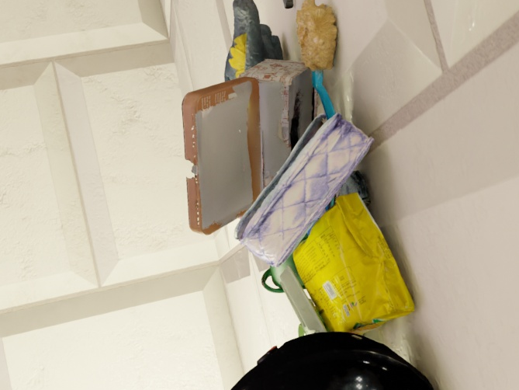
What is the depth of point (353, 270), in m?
0.878
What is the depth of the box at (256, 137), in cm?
93.3
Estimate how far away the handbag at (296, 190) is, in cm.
85.0
